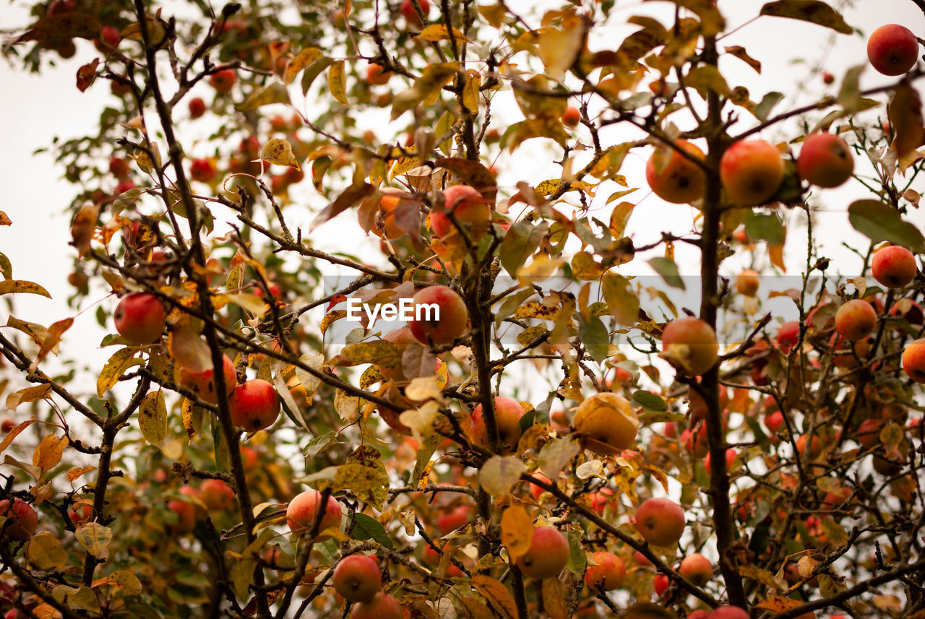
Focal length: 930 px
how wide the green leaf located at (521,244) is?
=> 3.2 cm.
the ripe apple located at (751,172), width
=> 5.7 cm.
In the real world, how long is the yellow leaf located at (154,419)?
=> 6.3 cm.
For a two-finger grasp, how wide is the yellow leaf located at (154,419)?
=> 3.3 cm.
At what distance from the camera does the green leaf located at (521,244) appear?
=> 91.8 cm.
